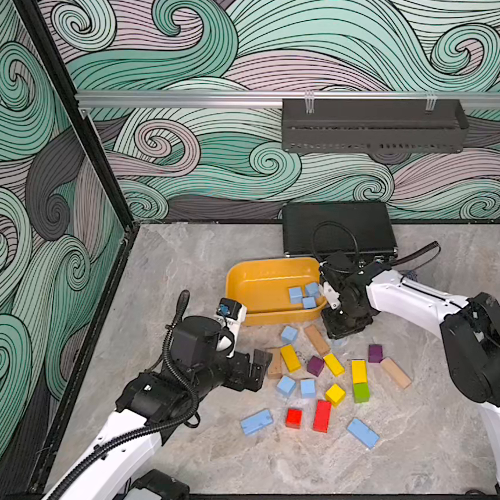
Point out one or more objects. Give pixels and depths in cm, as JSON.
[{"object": "yellow long block", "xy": [291, 360], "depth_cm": 95.2}, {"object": "red long block", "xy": [322, 413], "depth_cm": 87.9}, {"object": "green cube", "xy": [361, 392], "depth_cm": 90.3}, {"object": "yellow cube", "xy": [336, 395], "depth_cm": 88.4}, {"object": "black ribbed case", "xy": [340, 233], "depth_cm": 94.9}, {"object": "purple cube", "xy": [314, 367], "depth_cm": 92.9}]
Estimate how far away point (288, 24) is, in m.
0.870
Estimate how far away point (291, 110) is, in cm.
96.1
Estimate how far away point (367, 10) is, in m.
0.842
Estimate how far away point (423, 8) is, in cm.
83.8
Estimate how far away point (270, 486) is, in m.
0.791
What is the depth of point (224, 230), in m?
1.221
